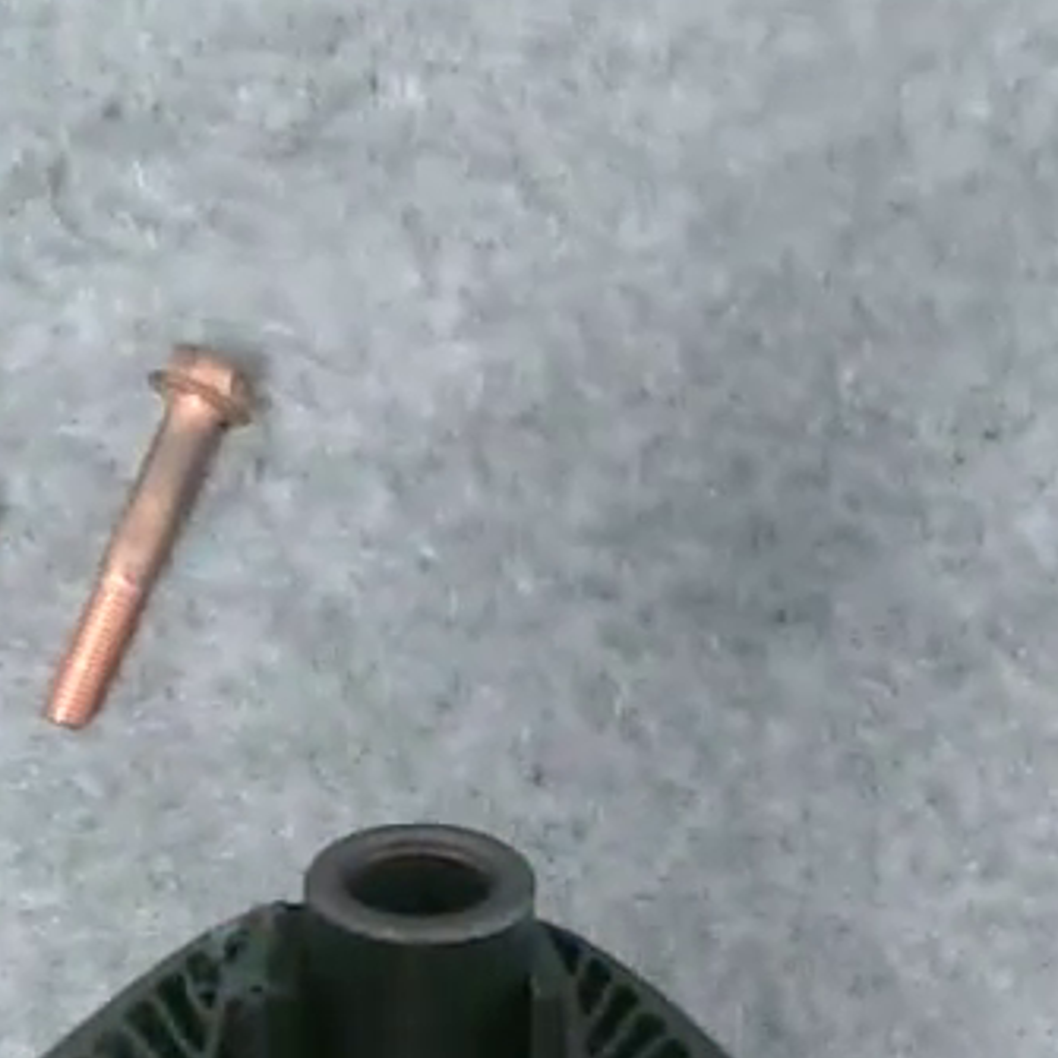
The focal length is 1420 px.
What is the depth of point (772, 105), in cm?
29.3
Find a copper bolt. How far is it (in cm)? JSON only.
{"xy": [206, 399], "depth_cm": 26.9}
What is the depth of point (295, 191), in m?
0.288
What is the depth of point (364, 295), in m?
0.286
